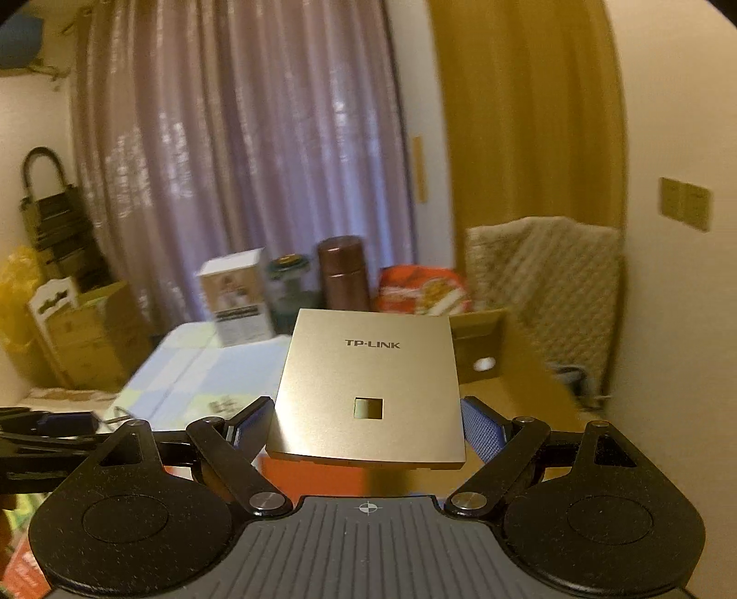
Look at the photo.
lens-to-flat champagne TP-LINK panel at x=369, y=387 distance: 14 cm
real distance the flat champagne TP-LINK panel at x=369, y=387 to the spot at pixel x=318, y=119: 156 cm
true distance the spot at pixel x=100, y=349 to the spot at pixel x=102, y=273: 92 cm
which farther the spot at pixel x=551, y=205 vs the spot at pixel x=318, y=119: the spot at pixel x=318, y=119
the spot at pixel x=342, y=293 camera range: 73 cm
camera-to-spot at pixel x=241, y=293 distance: 72 cm
the spot at pixel x=100, y=349 depth estimate: 109 cm
